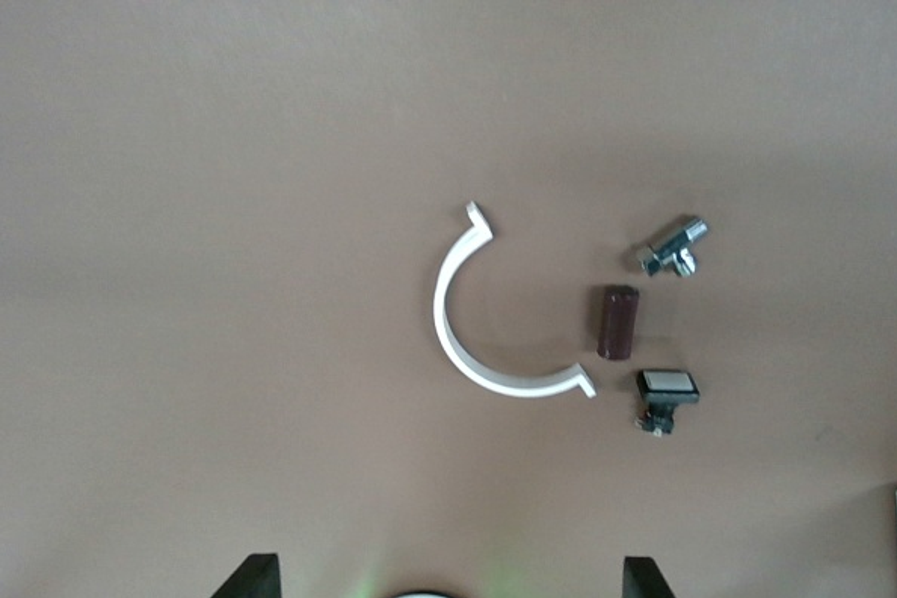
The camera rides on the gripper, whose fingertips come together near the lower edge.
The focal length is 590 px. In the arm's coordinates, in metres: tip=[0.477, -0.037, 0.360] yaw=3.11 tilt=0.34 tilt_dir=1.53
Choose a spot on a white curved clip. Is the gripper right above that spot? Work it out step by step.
White curved clip: at (518, 385)
Where the gripper would land: (475, 262)
Error right in the picture ≈ 0.038 m
Error up in the picture ≈ -0.115 m
Picture right, in the arm's axes = (cos(yaw), sin(yaw)) = (cos(3.11), sin(3.11)) = (-1.000, 0.032)
Picture up, in the arm's axes = (-sin(yaw), cos(yaw)) = (-0.032, -1.000)
Move = error right * picture right + error up * picture up = 0.038 * (-1.000, 0.032) + (-0.115) * (-0.032, -1.000) = (-0.034, 0.116) m
Goal = tip + move = (0.477, -0.037) + (-0.034, 0.116) = (0.443, 0.079) m
Length of the move = sqrt((-0.034)^2 + 0.116^2) = 0.121 m
Lined up (within 0.02 m)? 0.121 >= 0.02, so no
